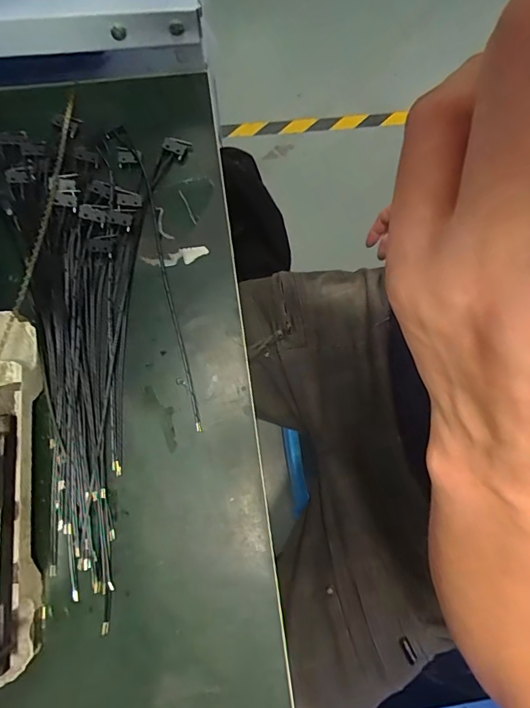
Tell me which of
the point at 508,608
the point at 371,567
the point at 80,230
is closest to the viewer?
the point at 508,608

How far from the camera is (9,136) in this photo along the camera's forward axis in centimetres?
37.4

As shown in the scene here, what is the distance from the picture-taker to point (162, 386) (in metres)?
0.335

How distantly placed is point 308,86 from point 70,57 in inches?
45.41

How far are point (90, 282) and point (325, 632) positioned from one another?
0.406 meters

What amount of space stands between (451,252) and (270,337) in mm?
410

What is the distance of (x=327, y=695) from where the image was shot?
1.417 ft

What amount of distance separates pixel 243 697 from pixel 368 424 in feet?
0.845

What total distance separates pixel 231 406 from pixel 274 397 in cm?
21.1

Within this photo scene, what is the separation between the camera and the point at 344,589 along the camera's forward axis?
0.449m

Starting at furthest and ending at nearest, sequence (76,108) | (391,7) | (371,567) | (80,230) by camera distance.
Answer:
1. (391,7)
2. (371,567)
3. (76,108)
4. (80,230)

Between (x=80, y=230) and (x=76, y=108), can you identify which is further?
(x=76, y=108)

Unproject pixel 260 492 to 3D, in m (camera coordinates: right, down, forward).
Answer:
(-0.003, 0.100, 0.320)

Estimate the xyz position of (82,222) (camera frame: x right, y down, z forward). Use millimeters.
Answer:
(-145, -105, 349)

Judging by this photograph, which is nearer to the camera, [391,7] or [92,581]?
[92,581]

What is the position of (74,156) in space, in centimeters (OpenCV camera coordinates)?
(-15.9, -16.5, 36.7)

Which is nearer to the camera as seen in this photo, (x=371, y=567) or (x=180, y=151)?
(x=180, y=151)

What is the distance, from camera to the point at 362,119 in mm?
1241

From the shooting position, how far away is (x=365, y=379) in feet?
1.538

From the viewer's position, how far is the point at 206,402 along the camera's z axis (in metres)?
0.330

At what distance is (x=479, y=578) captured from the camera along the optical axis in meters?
0.186

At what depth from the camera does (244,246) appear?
0.649 metres

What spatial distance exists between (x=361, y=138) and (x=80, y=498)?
1233mm
